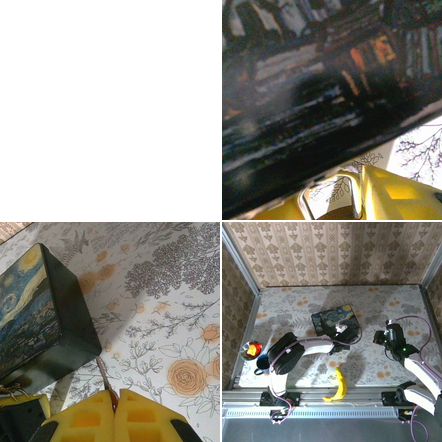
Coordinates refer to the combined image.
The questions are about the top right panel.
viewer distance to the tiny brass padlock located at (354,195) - 4.2 inches
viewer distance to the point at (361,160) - 4.4 inches
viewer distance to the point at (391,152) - 4.4 inches
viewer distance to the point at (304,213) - 3.3 inches
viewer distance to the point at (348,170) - 4.3 inches
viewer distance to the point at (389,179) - 2.9 inches
